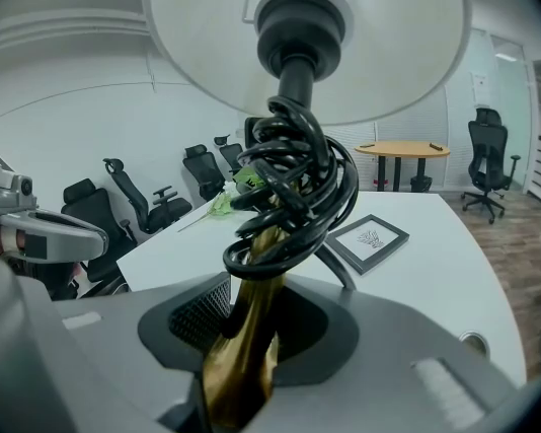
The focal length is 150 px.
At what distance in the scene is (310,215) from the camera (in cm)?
8.6

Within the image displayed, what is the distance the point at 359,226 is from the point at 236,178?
37.0cm

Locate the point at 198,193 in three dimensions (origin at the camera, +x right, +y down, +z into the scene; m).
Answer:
(-1.086, -0.338, 2.122)

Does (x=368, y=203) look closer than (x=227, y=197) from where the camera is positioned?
Yes

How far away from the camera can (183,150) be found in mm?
1817

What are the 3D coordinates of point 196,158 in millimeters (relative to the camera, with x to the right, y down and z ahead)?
(-1031, -793, 1875)

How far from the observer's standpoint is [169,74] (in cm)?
133.5

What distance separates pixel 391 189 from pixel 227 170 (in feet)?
7.926

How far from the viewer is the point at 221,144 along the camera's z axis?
90.70 inches

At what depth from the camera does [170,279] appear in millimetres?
289

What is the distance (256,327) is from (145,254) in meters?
0.460

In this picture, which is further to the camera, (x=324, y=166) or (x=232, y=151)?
(x=232, y=151)

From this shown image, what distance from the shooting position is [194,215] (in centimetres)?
55.3

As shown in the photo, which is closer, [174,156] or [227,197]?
[227,197]

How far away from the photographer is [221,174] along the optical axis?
2.081 meters

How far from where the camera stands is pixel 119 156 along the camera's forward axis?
3.736 feet

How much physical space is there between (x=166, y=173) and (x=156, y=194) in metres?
0.358
